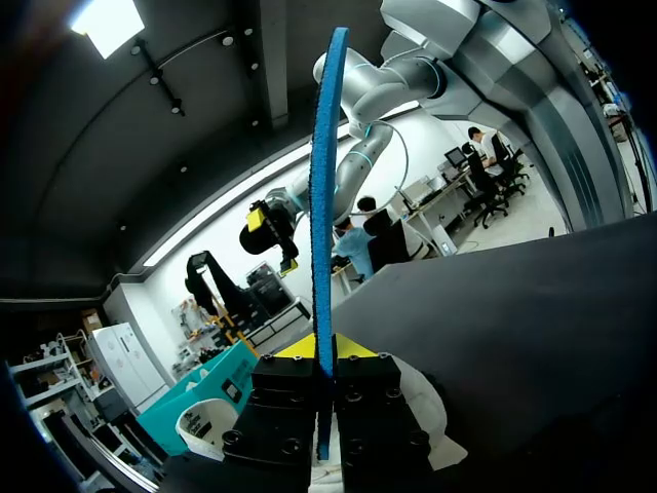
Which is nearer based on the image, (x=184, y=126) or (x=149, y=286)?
(x=184, y=126)

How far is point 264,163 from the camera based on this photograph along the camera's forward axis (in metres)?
2.869

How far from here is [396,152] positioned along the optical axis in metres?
3.651

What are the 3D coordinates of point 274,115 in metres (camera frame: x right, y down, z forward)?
(-0.755, -1.956, 2.620)

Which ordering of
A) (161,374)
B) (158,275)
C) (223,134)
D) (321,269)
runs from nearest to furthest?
(321,269) < (161,374) < (223,134) < (158,275)

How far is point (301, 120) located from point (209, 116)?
1.518 m

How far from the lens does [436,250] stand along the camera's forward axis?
9.250 ft

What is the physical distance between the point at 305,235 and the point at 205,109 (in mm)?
2366

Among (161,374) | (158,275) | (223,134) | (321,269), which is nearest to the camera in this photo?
(321,269)

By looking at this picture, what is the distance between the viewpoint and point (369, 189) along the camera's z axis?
3523 mm

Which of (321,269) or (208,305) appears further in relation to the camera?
(208,305)

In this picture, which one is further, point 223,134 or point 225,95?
point 223,134

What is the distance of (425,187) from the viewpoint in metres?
3.435

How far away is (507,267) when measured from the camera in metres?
0.279

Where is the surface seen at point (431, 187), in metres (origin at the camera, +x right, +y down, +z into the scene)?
(1.857, -1.137, 3.422)

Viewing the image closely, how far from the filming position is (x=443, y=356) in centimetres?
23.2

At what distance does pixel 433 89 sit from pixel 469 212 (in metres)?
3.972

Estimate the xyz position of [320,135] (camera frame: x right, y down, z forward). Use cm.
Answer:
(-0.2, -4.0, 6.7)

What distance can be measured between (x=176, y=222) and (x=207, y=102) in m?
1.842

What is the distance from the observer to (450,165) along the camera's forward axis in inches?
142.33

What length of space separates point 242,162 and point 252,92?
1.105 metres

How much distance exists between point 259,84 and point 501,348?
3118mm

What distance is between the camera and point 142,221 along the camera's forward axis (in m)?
2.644
